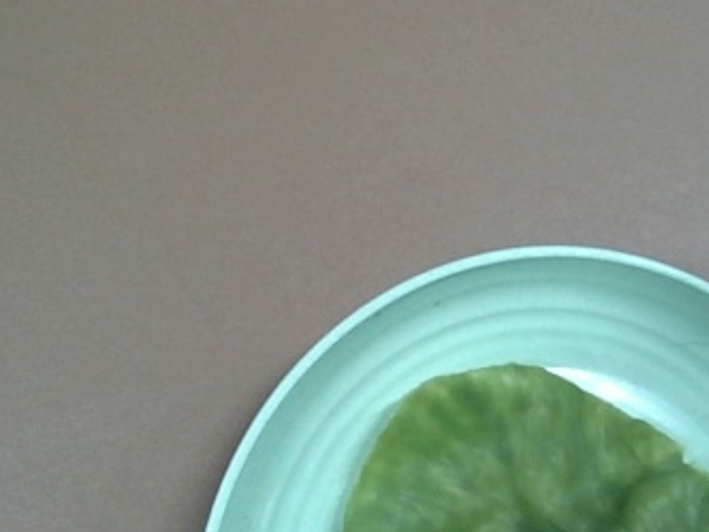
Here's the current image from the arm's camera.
The spot at (x=479, y=413) is at a depth of 228mm.
Along the optical axis, the spot at (x=601, y=101) is offset behind the spot at (x=118, y=486) by 40mm.
In the comparison between the spot at (x=246, y=505) and the spot at (x=129, y=193), the closer to the camera is the spot at (x=246, y=505).
As far as I can tell, the spot at (x=353, y=432) is 229mm from the camera.
